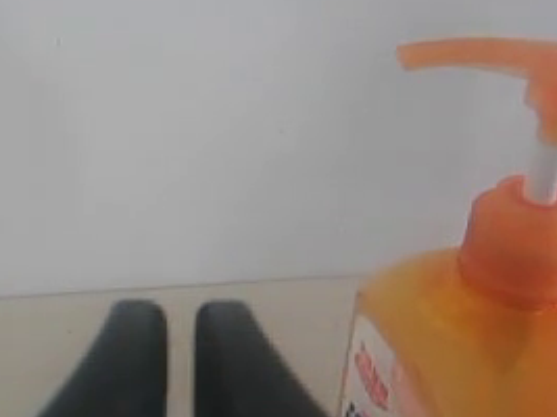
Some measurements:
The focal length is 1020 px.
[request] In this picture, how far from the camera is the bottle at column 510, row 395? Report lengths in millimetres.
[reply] 306 millimetres
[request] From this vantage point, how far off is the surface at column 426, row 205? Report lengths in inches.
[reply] 26.7 inches
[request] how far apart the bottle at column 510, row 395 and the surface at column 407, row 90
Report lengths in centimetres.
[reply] 34.3 centimetres
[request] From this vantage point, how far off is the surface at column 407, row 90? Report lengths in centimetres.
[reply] 62.5 centimetres
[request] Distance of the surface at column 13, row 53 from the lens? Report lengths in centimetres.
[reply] 55.2 centimetres
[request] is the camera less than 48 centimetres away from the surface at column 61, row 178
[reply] no
